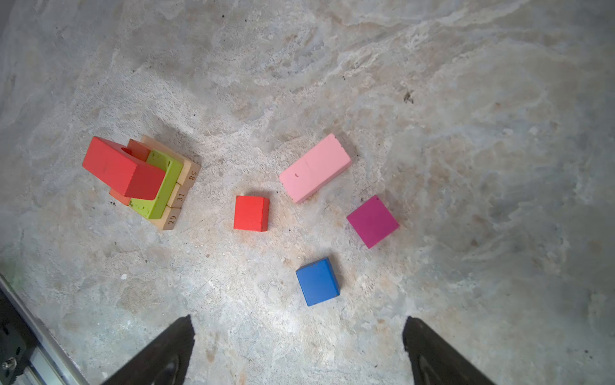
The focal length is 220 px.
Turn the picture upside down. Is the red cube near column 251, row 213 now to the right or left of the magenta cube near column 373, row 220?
right
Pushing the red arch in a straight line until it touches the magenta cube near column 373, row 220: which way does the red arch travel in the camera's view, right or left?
right
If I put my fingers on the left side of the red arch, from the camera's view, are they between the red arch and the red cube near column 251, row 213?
no
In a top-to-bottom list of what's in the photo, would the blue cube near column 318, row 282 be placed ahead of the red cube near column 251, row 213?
no
